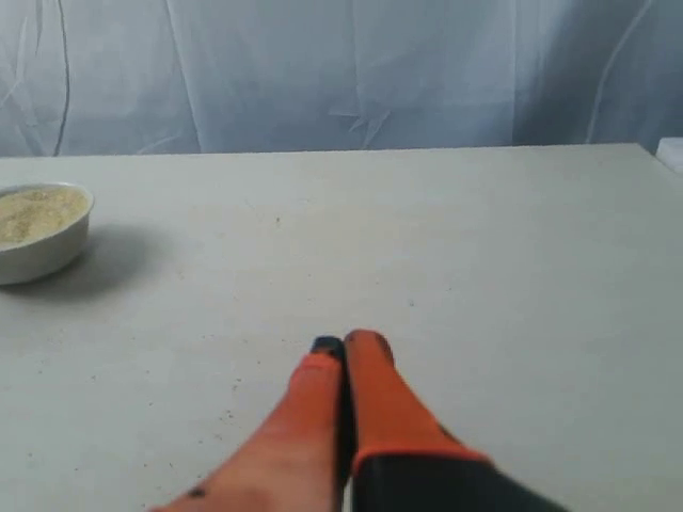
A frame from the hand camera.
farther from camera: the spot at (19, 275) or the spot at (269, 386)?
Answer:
spot at (19, 275)
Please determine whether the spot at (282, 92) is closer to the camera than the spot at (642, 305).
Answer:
No
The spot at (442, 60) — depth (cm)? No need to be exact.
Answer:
72
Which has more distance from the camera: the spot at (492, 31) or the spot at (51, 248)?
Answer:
spot at (492, 31)
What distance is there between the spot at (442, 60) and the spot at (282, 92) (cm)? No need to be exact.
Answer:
23
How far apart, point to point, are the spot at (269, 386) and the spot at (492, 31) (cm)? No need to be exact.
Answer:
56
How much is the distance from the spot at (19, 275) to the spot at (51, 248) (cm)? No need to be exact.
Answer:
3
